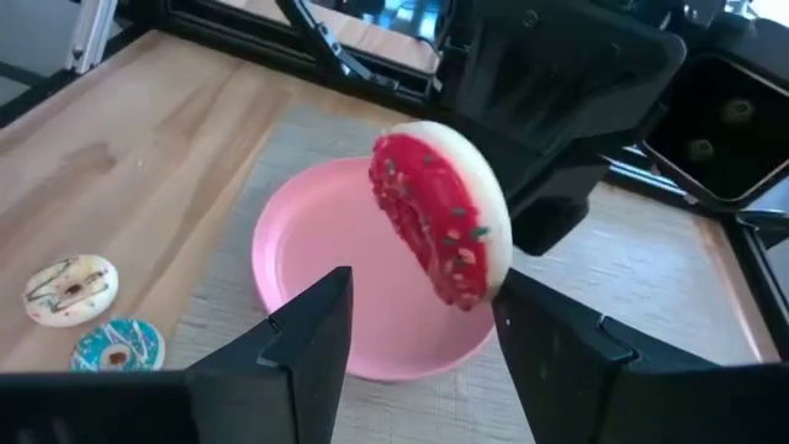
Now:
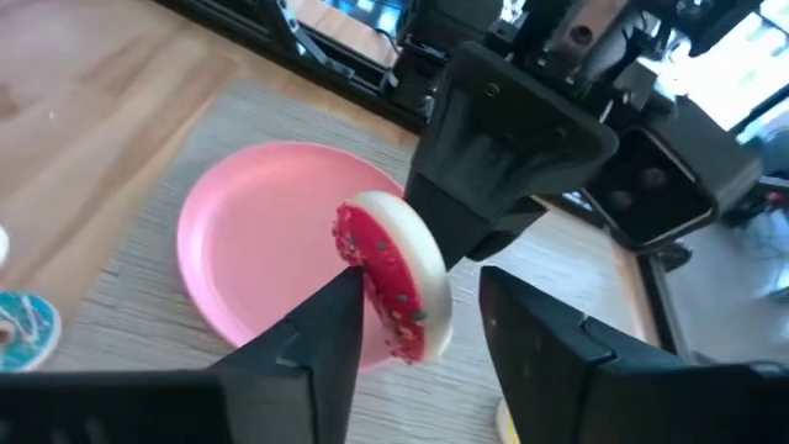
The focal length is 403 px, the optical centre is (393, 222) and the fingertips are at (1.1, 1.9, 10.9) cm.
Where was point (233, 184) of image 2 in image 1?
[298, 204]
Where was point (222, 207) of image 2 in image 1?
[289, 227]
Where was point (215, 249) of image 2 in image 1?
[286, 265]
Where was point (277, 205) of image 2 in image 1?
[340, 219]
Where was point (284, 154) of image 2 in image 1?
[341, 171]
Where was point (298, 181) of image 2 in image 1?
[357, 195]
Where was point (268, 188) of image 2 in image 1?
[329, 204]
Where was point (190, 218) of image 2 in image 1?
[262, 240]
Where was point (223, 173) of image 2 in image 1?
[288, 195]
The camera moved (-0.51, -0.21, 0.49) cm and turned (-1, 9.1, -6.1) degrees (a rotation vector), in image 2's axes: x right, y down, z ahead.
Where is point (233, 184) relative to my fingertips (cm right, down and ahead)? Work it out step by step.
Match in image 1: (298, 204)
Lens distortion: small
Corrected for the turn = (298, 204) rotated by (1, -9.1, 6.1) degrees = (230, 182)
Shift in x = 230 - 233 = -3 px, too small to triangulate
Estimated depth ≈ 31.1 cm
Right of the camera = (x - centre x) × depth / focal length = (233 - 393) × 31.1 / 403 = -12.3 cm
Down from the camera = (y - centre y) × depth / focal length = (184 - 222) × 31.1 / 403 = -2.9 cm
Offset = (right, down, depth) - fingertips = (-12.3, -2.9, 31.1) - (1.1, 1.9, 10.9) = (-13.4, -4.8, 20.2) cm
Would the fingertips close on that exact spot? no
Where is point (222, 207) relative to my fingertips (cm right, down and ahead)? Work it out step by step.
Match in image 1: (289, 227)
Lens distortion: small
Corrected for the turn = (289, 227) rotated by (1, -9.1, 6.1) degrees = (218, 205)
Shift in x = 218 - 222 = -4 px, too small to triangulate
Estimated depth ≈ 29.9 cm
Right of the camera = (x - centre x) × depth / focal length = (222 - 393) × 29.9 / 403 = -12.7 cm
Down from the camera = (y - centre y) × depth / focal length = (207 - 222) × 29.9 / 403 = -1.1 cm
Offset = (right, down, depth) - fingertips = (-12.7, -1.1, 29.9) - (1.1, 1.9, 10.9) = (-13.8, -3.0, 19.0) cm
Would the fingertips close on that exact spot? no
